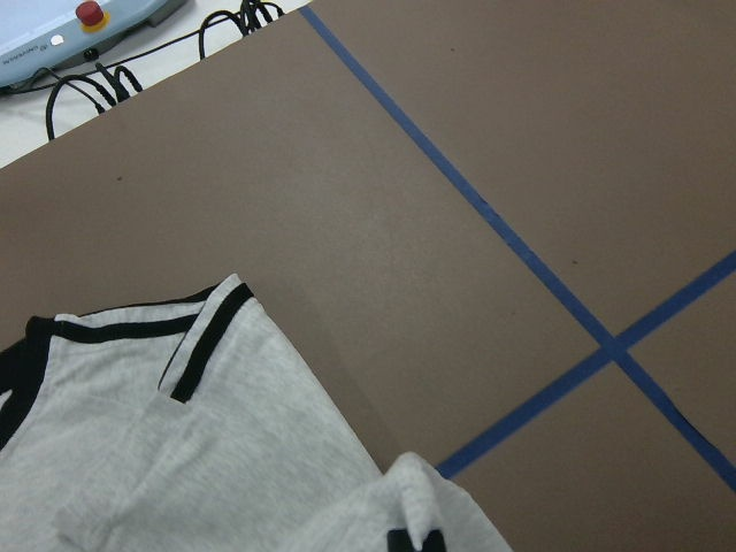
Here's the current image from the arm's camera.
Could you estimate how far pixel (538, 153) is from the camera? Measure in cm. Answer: roughly 39.2 cm
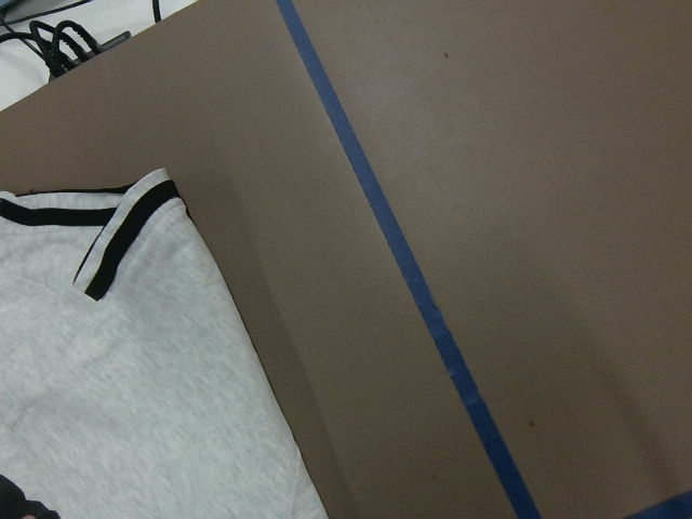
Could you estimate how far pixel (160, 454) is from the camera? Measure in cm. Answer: roughly 27.8 cm
